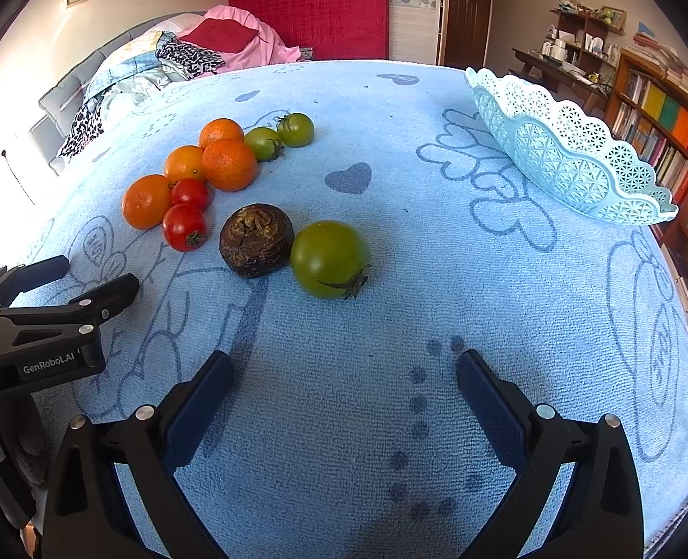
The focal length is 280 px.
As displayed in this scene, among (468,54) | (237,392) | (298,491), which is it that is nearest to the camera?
(298,491)

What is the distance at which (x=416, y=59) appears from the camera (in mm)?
2329

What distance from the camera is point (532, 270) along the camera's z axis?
0.421 feet

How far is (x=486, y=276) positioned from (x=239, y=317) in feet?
0.408

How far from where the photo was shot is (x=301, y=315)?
0.125 m

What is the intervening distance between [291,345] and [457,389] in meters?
0.073

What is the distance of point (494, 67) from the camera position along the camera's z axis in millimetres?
2977

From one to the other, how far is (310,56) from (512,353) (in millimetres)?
3174

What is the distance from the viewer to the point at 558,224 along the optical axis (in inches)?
5.64

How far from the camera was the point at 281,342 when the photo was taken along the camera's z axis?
0.386 ft

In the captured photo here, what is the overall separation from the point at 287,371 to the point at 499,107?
0.184 metres

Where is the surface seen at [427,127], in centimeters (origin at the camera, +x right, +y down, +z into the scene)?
(7.8, -14.0, 22.2)

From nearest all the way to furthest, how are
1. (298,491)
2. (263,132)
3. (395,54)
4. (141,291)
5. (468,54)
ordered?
(298,491), (141,291), (263,132), (395,54), (468,54)

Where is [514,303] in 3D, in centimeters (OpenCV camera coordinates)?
(8.5, 1.2, 11.9)

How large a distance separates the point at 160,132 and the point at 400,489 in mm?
404

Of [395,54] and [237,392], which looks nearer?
[237,392]

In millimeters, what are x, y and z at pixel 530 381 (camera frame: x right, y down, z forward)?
(82, 45, 96)

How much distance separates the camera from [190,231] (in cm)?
13.3

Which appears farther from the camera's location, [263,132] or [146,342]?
[263,132]

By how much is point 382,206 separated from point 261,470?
0.151 m

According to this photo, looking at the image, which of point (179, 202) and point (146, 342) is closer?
point (146, 342)

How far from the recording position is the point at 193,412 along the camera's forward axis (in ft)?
0.238

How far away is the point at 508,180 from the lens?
6.81 inches
